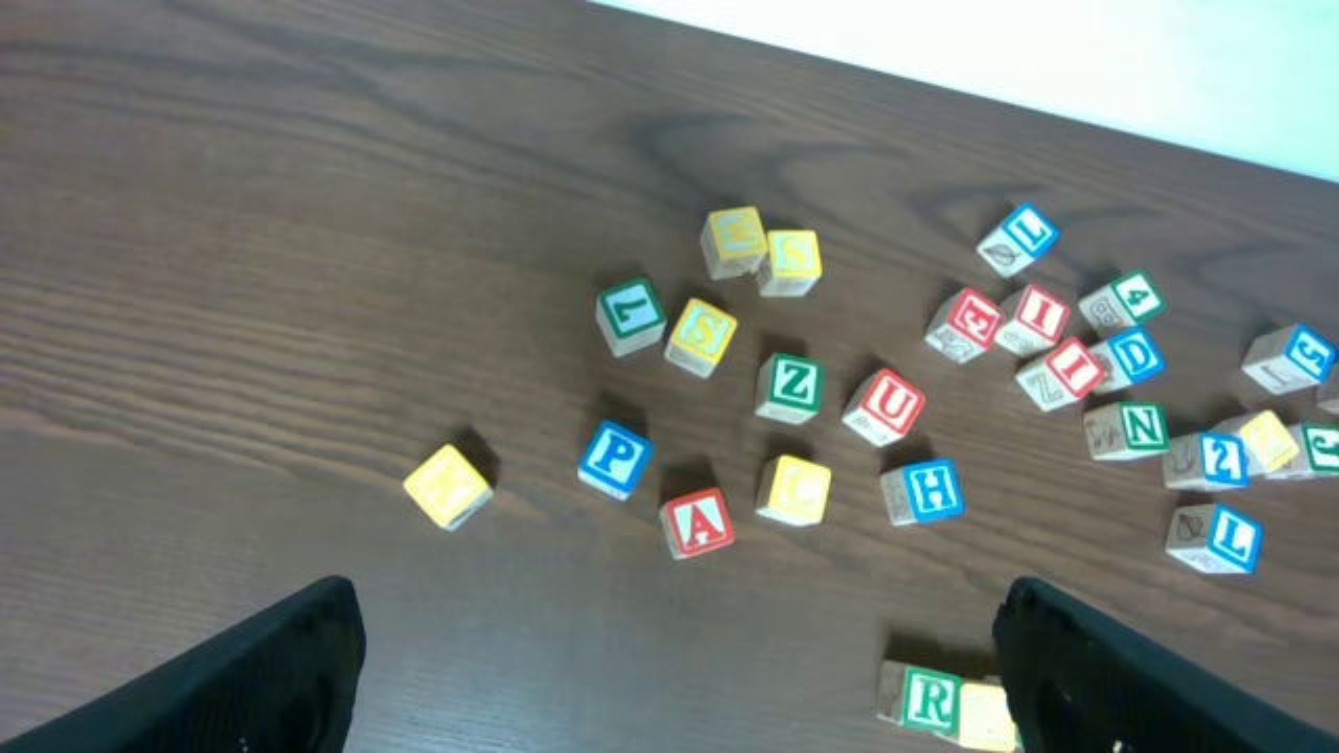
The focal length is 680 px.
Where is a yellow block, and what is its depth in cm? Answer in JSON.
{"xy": [791, 243], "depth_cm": 40.3}
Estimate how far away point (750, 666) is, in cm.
36.2
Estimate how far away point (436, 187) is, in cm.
41.3
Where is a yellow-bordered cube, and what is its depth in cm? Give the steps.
Pixel: (798, 480)
Edges: (763, 483), (824, 498)
Span in pixels = sqrt((824 - 763)^2 + (498 - 483)^2) = 63 px
True span: about 3.4 cm
Depth = focal length * true span / span in pixels = 680 * 3.4 / 63 = 36.7 cm
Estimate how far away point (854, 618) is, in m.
0.376
